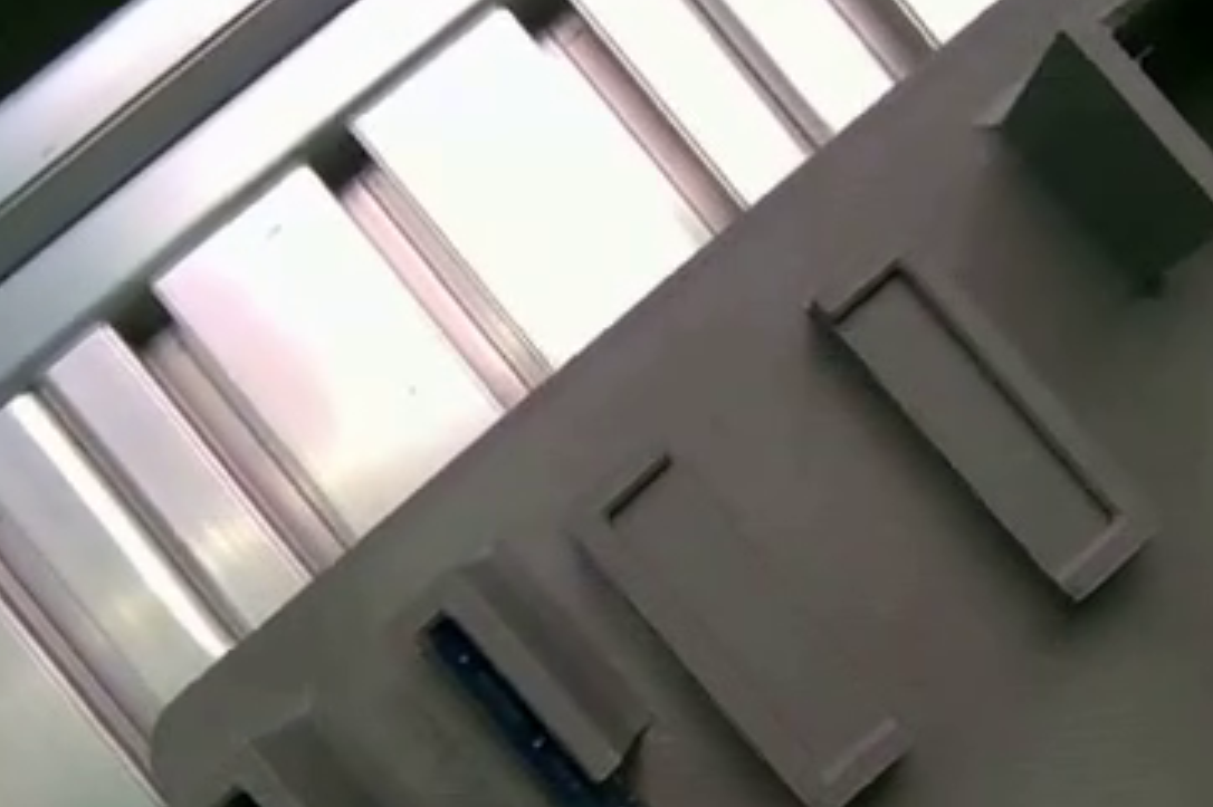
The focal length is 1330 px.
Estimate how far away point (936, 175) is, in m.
0.200
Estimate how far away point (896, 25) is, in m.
0.209
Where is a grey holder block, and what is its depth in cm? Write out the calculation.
Position in the image: (916, 336)
Edge pixels: (866, 279), (1122, 566)
Apparent size = √((1122 − 866)² + (566 − 279)²) = 385 px
Actual size ≈ 5.5 cm
Depth = focal length × actual size ÷ apparent size = 1330 × 5.5 ÷ 385 = 19.0 cm
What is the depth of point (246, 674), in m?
0.199
